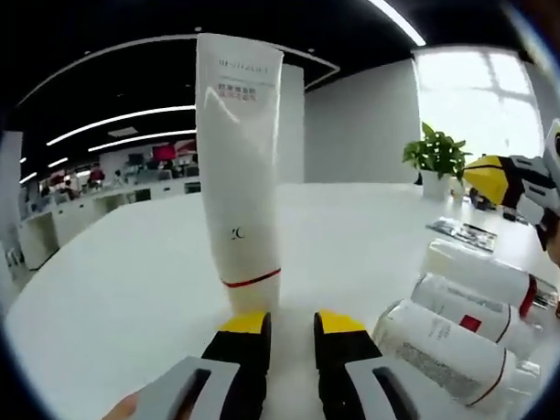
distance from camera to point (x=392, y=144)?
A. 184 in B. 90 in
B
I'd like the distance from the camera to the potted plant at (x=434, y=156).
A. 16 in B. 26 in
B
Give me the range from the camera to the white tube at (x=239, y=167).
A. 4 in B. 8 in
A
